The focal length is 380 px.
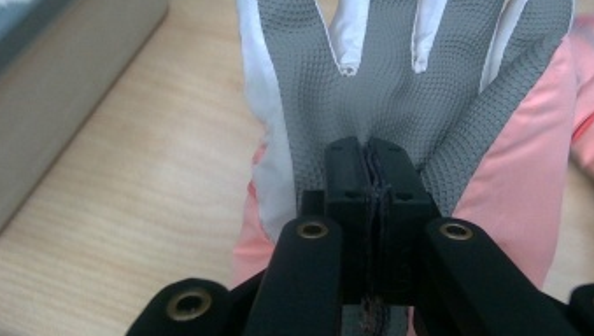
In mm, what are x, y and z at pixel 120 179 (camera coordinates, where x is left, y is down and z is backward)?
(114, 7, -254)

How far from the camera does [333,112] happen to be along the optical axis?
0.380 feet

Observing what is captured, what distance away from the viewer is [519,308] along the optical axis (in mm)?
51

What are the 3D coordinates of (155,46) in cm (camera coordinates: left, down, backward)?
(11.3, -9.8, -30.8)

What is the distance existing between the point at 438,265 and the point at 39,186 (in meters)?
0.268

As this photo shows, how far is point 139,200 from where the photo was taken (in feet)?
0.809

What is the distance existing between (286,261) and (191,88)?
0.814ft

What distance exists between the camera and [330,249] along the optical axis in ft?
0.220

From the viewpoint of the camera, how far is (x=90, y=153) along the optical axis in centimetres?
26.5

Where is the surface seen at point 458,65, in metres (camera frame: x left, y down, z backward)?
(-0.053, -0.034, -0.120)

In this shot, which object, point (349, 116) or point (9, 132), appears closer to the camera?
point (349, 116)

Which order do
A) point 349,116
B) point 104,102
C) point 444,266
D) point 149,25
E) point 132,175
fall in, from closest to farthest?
point 444,266 → point 349,116 → point 132,175 → point 104,102 → point 149,25

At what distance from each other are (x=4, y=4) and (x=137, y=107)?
0.146 metres

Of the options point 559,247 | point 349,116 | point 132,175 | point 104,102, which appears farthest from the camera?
point 104,102

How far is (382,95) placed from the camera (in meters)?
0.119

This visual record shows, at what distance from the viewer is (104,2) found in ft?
0.823

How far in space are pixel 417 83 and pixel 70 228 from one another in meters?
0.221

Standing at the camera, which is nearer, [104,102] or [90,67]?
[90,67]

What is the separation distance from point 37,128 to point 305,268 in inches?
9.37

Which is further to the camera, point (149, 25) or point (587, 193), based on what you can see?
point (149, 25)

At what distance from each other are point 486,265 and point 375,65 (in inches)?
3.02

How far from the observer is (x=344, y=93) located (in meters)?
0.117

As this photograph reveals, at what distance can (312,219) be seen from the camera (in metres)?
0.076
